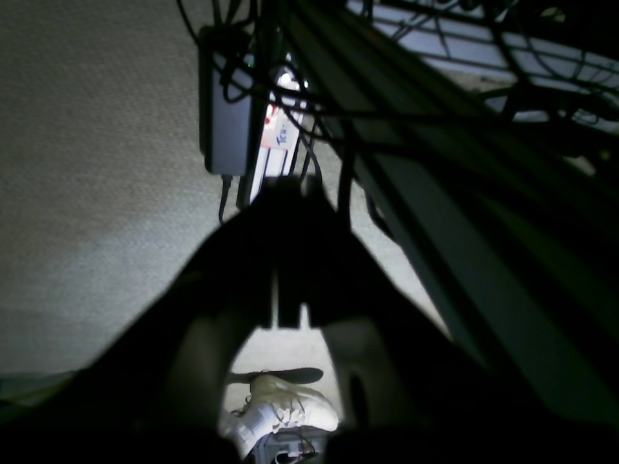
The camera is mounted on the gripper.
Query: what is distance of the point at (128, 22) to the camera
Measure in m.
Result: 0.459
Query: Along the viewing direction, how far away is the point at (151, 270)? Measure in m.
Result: 0.742
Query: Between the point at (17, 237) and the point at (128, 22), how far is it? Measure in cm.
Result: 45.9
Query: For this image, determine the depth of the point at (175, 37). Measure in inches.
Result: 19.0
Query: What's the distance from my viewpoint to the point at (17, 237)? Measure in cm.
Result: 63.0
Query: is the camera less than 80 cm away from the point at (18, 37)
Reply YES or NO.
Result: YES
